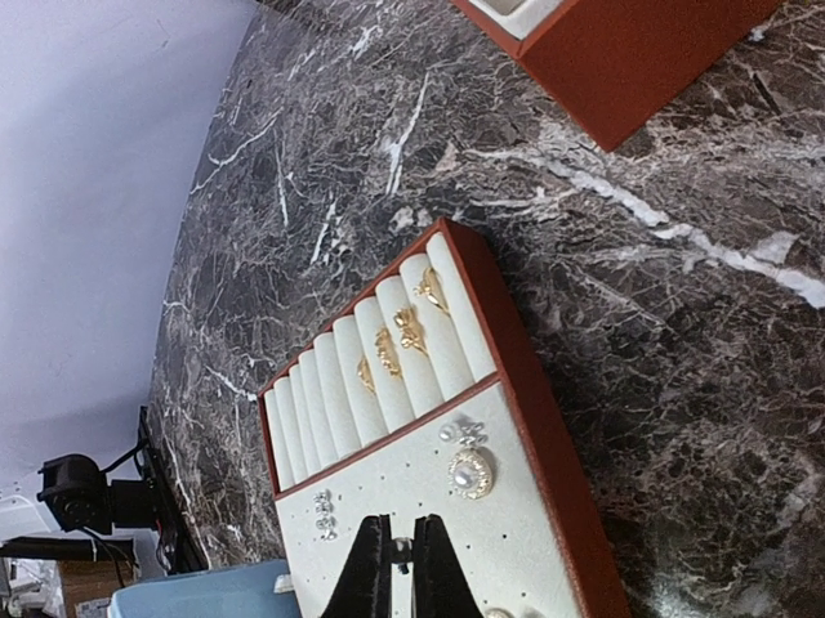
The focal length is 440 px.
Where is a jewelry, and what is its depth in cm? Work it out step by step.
Position in the image: (410, 328)
Opposite edges: (403, 308), (415, 348)
Size in pixels = sqrt((415 - 403)^2 + (348 - 308)^2) = 42 px
True size: about 1.5 cm
Depth = focal length * true size / size in pixels = 440 * 1.5 / 42 = 15.7 cm
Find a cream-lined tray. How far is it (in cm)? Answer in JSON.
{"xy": [426, 361], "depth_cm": 15.1}
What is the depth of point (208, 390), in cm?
37.4
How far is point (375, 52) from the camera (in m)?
0.253
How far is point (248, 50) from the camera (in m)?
0.512
